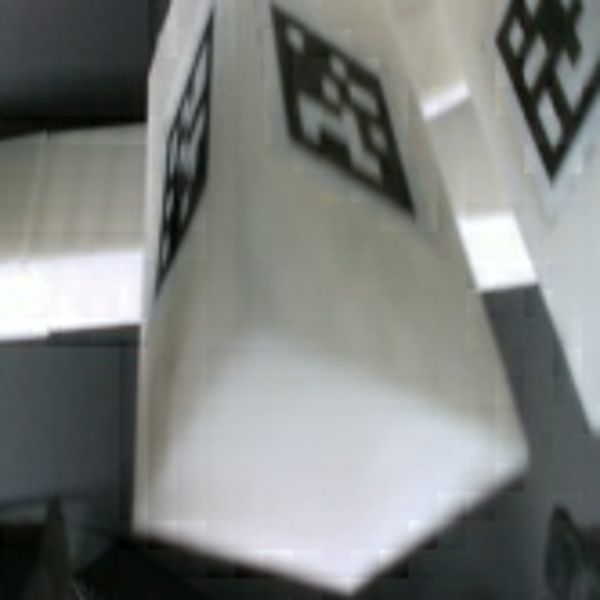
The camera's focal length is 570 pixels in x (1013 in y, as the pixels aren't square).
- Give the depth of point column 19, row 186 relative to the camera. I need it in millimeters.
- 169 mm
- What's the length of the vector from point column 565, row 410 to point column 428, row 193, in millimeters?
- 216 mm
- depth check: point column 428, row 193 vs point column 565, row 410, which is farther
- point column 565, row 410
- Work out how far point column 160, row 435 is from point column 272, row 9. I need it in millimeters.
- 37 mm
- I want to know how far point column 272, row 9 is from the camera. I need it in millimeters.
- 80 mm
